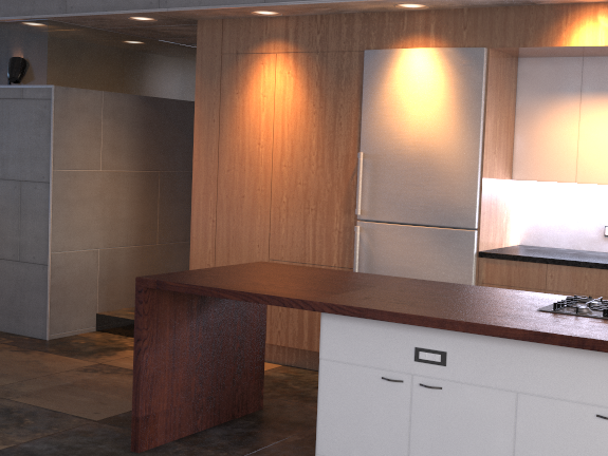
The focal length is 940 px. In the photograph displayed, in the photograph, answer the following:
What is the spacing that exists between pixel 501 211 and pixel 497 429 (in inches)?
111

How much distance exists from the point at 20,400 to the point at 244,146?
257cm

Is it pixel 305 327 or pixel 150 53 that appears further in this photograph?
pixel 150 53

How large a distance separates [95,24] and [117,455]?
4.46 m

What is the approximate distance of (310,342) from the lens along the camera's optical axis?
7200 mm

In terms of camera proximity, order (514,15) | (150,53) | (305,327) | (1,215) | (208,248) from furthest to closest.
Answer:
(150,53), (1,215), (208,248), (305,327), (514,15)

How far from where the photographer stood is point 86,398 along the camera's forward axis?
626 cm

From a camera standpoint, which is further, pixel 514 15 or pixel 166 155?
pixel 166 155

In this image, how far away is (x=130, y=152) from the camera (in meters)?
8.73

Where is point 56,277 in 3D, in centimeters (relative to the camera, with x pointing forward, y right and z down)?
(812, -209, 42)

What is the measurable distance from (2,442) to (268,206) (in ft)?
9.28

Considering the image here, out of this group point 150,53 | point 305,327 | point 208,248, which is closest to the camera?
point 305,327

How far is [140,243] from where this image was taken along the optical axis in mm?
8923

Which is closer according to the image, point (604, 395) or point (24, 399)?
point (604, 395)

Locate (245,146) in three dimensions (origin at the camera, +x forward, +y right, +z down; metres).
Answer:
(7.46, -0.46, -0.65)

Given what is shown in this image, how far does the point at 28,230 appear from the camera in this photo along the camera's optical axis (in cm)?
816

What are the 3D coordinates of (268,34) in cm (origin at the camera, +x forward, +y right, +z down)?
(729, -28, -151)

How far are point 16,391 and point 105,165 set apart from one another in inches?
105

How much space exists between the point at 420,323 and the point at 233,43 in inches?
156

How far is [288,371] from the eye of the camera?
720 centimetres

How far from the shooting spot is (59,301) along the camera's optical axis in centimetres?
817

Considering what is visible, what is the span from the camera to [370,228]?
680 centimetres

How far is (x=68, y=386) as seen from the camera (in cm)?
655
